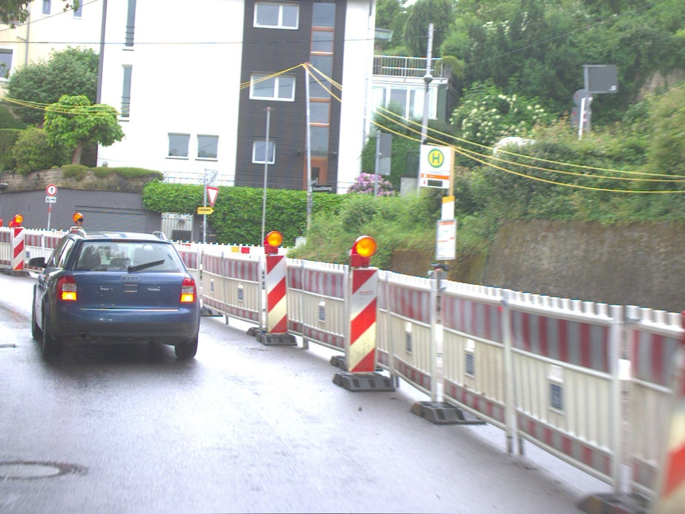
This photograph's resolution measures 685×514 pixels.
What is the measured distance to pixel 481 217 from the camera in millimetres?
32847

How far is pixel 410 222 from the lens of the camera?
36012 mm

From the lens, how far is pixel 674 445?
730 cm

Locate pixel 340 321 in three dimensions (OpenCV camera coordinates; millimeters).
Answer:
(-25, 738, 16986)

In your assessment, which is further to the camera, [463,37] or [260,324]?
[463,37]

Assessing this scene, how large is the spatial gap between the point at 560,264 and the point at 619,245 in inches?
81.0

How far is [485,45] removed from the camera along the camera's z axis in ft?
207

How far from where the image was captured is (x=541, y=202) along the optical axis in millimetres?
30717

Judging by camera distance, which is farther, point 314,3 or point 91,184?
point 314,3

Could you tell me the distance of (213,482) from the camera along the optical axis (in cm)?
859

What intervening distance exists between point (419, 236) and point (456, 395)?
23442mm

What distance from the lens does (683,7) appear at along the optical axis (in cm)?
5874

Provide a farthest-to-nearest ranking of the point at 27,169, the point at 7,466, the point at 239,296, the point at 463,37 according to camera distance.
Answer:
the point at 463,37 → the point at 27,169 → the point at 239,296 → the point at 7,466

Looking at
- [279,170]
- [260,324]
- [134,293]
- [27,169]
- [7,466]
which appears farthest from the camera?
[27,169]

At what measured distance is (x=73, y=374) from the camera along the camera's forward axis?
14441 millimetres

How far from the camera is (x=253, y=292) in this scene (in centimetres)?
2131

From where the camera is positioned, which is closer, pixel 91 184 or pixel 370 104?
pixel 91 184

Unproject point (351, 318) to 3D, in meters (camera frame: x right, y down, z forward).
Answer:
(0.10, 0.69, 16.53)

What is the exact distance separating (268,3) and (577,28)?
1215 centimetres

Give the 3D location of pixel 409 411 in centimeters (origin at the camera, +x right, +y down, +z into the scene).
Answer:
(56, 129, 1234)

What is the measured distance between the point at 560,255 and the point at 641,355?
72.2 feet

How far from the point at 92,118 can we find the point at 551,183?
2676 centimetres

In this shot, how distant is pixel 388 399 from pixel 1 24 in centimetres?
705
